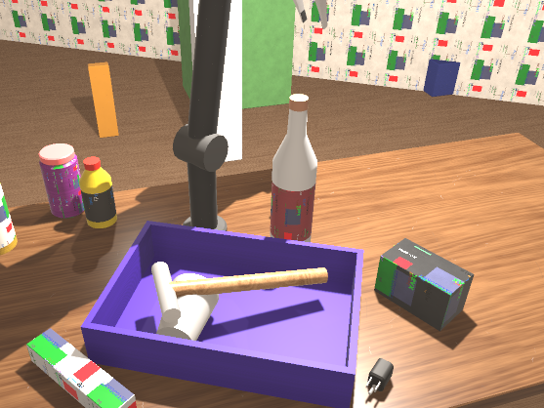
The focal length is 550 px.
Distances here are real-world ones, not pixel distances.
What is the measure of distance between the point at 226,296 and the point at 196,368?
0.585 feet

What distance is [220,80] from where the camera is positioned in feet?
2.890

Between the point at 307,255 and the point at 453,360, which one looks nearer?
the point at 453,360

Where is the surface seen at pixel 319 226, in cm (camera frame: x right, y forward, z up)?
(9.5, 109.5, -4.6)

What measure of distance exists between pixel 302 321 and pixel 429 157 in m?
0.644

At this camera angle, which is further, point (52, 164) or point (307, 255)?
point (52, 164)

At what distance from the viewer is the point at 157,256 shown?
997 mm

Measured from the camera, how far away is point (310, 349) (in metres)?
0.830

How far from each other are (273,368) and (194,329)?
13.3 cm

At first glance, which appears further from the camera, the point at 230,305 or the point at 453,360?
the point at 230,305

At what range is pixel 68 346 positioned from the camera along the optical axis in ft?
2.534

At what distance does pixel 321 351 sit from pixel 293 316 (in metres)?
0.081

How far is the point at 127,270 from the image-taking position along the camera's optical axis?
87.7 cm

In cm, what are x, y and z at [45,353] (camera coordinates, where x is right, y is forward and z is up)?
(-32.0, 76.1, -21.2)

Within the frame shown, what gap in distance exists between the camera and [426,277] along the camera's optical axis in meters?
0.862

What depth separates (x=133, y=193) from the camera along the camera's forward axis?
1.174 metres

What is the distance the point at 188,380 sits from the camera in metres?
0.777
